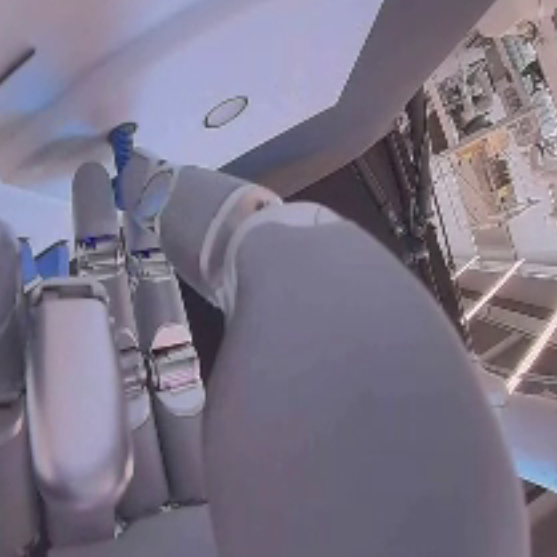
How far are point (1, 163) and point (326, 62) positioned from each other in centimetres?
16.2

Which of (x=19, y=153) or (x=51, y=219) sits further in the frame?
(x=51, y=219)

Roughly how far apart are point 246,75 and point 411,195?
0.627 meters

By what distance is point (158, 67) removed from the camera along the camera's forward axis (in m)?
0.103

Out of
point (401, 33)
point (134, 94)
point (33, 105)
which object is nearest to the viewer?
point (33, 105)

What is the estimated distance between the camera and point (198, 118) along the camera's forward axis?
15.8 cm

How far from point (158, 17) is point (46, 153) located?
0.059 m

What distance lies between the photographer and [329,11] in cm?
13.6

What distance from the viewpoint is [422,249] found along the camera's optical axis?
2.311 feet

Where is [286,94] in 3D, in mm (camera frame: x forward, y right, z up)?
(196, 6, 84)

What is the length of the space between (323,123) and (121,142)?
0.225 meters

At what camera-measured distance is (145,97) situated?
0.374 ft

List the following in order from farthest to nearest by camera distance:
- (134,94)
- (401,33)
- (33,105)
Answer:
1. (401,33)
2. (134,94)
3. (33,105)

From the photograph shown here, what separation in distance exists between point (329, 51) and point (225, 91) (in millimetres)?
61

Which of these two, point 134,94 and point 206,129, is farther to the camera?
point 206,129

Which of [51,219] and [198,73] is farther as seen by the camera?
[51,219]

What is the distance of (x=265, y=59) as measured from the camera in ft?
0.475

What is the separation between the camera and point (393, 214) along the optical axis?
2.318 feet

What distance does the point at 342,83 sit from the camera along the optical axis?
0.767ft

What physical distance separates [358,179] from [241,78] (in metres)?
0.590

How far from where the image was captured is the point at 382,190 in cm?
71.1

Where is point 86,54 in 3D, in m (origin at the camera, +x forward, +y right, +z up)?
(0.078, -0.048, 0.047)

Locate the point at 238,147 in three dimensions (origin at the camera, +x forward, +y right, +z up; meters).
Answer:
(0.238, -0.026, 0.071)
